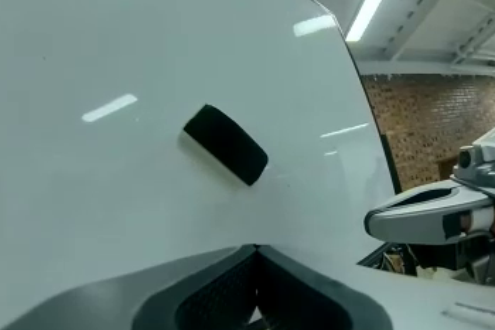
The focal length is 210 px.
Width of the eraser greater than 10 centimeters? Reply YES or NO.
NO
How far from the camera would you say the eraser is?
Approximately 27.7 centimeters
What does the eraser measure lengthwise?
Approximately 12.1 centimeters
